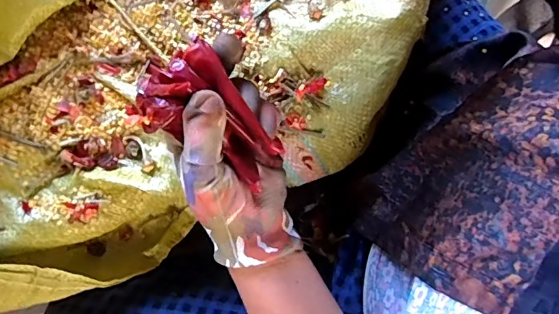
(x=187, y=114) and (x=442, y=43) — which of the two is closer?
(x=187, y=114)

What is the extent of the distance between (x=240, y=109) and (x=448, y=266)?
16.4 centimetres

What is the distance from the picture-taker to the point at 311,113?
14.75 inches

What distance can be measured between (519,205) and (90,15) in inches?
13.87

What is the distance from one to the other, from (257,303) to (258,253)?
38mm

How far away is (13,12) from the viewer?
14.03 inches

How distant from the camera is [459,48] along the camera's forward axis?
0.450 meters

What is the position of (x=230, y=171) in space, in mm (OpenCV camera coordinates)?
(-31, 9, 282)

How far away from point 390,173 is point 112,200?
229 mm

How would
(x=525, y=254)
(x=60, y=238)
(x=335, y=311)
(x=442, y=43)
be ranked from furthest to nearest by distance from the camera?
(x=442, y=43), (x=60, y=238), (x=335, y=311), (x=525, y=254)

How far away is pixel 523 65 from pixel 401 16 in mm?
105

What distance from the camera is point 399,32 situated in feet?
1.250

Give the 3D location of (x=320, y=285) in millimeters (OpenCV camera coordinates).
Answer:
(30, 95, 332)

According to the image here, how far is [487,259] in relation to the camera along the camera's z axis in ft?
0.853

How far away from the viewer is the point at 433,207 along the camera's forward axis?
32.6 cm

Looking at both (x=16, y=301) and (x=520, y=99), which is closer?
(x=520, y=99)

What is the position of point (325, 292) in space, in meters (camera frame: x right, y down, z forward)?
(0.034, 0.100, 0.333)

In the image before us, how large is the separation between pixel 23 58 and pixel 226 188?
0.230 metres

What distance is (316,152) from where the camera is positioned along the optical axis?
38.0 cm

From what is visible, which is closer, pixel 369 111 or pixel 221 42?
pixel 221 42

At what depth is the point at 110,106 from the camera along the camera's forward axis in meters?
0.367

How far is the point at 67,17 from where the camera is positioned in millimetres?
382

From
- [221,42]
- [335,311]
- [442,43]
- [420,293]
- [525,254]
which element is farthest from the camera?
[442,43]
